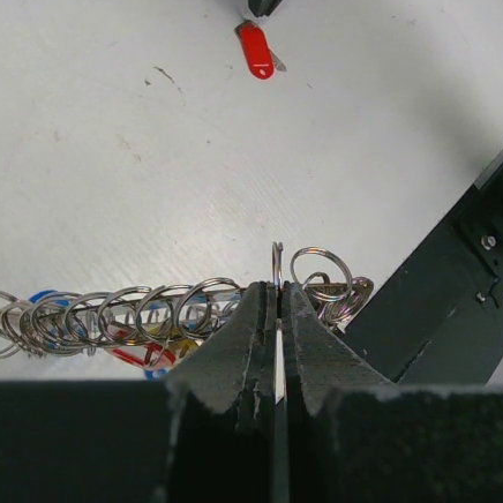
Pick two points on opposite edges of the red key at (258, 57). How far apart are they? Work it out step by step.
Actual size ≈ 5.4 cm
Endpoints: (246, 21), (266, 79)
Size in the image = √((266 − 246)² + (79 − 21)²) = 61 px
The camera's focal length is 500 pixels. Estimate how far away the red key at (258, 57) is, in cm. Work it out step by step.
Distance = focal length × actual size / size in the image = 500 × 5.4 / 61 = 44.3 cm
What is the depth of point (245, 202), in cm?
37.8
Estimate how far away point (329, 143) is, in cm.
43.3
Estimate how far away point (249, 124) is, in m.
0.401
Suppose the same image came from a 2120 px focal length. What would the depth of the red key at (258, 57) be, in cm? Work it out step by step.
Distance = focal length × actual size / size in the image = 2120 × 5.4 / 61 = 187.7 cm
